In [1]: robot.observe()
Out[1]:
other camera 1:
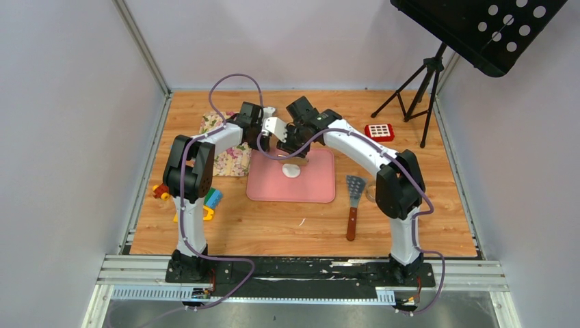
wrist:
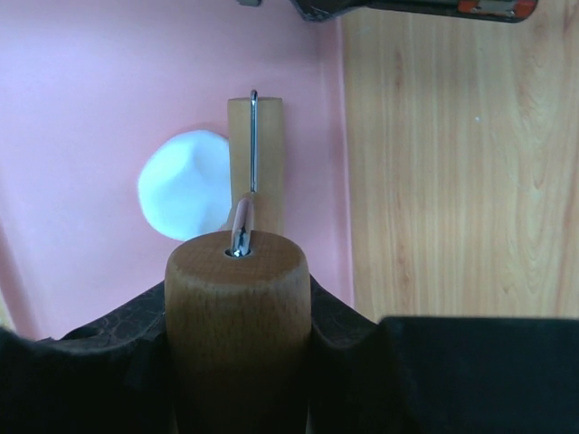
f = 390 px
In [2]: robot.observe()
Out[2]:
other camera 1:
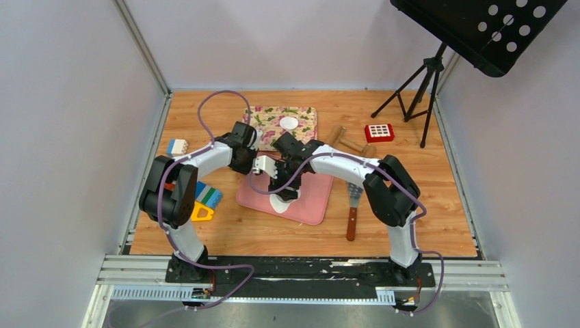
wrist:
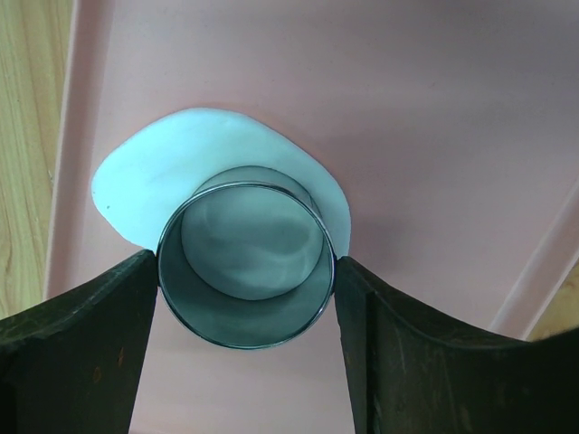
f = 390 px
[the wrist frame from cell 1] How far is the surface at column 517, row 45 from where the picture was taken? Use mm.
The distance between the lens and the surface at column 517, row 45 is 267 mm.
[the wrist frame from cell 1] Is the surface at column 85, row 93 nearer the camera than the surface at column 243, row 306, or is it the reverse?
Of the surface at column 85, row 93 and the surface at column 243, row 306, nearest the camera position is the surface at column 243, row 306.
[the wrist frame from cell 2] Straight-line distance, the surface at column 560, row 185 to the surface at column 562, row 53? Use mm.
Going straight from the surface at column 560, row 185 to the surface at column 562, row 53 covers 54 mm.
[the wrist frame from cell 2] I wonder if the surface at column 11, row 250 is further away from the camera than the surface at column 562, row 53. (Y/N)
Y
